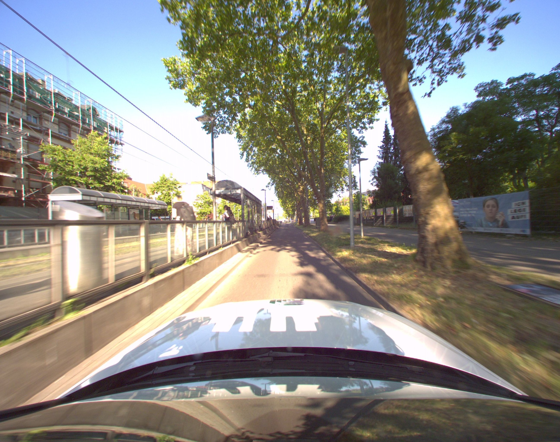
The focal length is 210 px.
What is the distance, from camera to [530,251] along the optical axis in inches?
239

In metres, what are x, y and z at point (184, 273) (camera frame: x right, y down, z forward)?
(-2.01, 1.06, 4.21)

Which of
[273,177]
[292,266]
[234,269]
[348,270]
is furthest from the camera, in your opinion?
[273,177]

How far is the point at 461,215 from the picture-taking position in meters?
11.7

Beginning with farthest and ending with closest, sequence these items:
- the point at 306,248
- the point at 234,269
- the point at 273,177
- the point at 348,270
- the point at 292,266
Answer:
the point at 273,177 > the point at 306,248 > the point at 292,266 > the point at 234,269 > the point at 348,270

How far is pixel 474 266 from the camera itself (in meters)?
3.93

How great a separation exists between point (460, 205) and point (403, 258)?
9423mm

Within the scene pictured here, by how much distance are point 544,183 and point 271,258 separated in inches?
471

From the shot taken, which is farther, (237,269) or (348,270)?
(237,269)

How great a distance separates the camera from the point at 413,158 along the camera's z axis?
15.5ft

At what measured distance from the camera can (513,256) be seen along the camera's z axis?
18.2 ft

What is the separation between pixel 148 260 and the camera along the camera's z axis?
340cm

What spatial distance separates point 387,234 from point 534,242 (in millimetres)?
6110

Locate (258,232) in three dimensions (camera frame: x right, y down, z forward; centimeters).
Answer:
(-191, 97, 1572)

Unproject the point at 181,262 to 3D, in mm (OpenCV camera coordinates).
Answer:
(-2233, 916, 4583)

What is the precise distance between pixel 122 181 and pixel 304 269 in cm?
2932

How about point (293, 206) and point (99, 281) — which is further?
point (293, 206)

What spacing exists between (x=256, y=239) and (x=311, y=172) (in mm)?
7106

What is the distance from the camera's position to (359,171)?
40.6 ft

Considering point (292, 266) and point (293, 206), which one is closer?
point (292, 266)

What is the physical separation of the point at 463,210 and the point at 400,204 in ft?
85.5

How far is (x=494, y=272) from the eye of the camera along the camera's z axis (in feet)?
12.3

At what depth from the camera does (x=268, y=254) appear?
29.7ft
